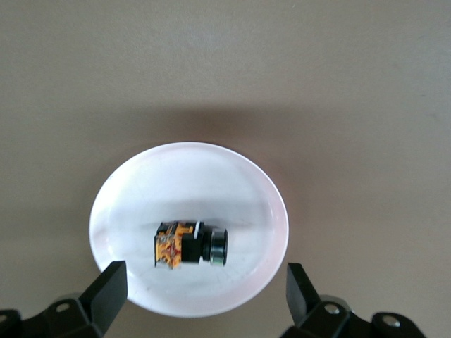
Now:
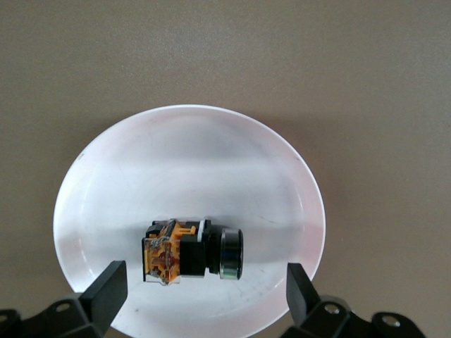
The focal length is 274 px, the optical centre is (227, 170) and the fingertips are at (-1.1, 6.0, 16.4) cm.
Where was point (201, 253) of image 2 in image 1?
[197, 247]
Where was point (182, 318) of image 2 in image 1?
[182, 294]
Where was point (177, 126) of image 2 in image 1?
[180, 154]
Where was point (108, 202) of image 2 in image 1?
[128, 208]
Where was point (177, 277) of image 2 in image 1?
[179, 264]
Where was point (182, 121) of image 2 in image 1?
[184, 151]
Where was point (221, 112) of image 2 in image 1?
[213, 147]
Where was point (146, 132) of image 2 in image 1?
[157, 158]
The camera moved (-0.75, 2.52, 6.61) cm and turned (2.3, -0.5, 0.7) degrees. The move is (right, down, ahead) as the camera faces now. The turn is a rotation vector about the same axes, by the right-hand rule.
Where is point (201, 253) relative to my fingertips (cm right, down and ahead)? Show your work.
In image 1: (197, 247)
Lens distortion: small
With the camera's turn undone = (197, 247) rotated by (-2.3, 0.5, -0.7) degrees = (200, 259)
Parallax in y = 259 - 253 = 6 px, too small to triangulate
Estimated depth ≈ 17.8 cm
Right of the camera = (x - centre x) · depth / focal length = (201 - 227) · 17.8 / 274 = -1.7 cm
Down from the camera = (y - centre y) · depth / focal length = (253 - 170) · 17.8 / 274 = 5.4 cm
Offset = (right, down, depth) - fingertips = (-1.7, 5.4, 17.8) - (-1.1, 6.0, 16.4) = (-0.6, -0.6, 1.4) cm
Is that point where the fingertips would close? maybe
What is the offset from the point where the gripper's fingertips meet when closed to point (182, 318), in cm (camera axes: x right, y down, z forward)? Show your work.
In image 1: (182, 294)
Lens distortion: small
With the camera's turn undone = (182, 294) rotated by (-2.3, 0.5, -0.7) degrees = (185, 308)
Parallax in y = 308 - 318 = -10 px
Pixels from centre = 308 - 170 = 138 px
Depth = (focal length · move down - pixels from centre · move ahead) / parallax = (274 · 2.52 - 138 · 6.61) / (-10) = (690.48 - 912.18) / (-10) = -221.7 / (-10) = 22.2 cm
Right of the camera ≈ -3.7 cm
Down from the camera ≈ 12.2 cm
Offset = (right, down, depth) - fingertips = (-3.7, 12.2, 22.2) - (-1.1, 6.0, 16.4) = (-2.6, 6.2, 5.8) cm
Is that point where the fingertips would close? no
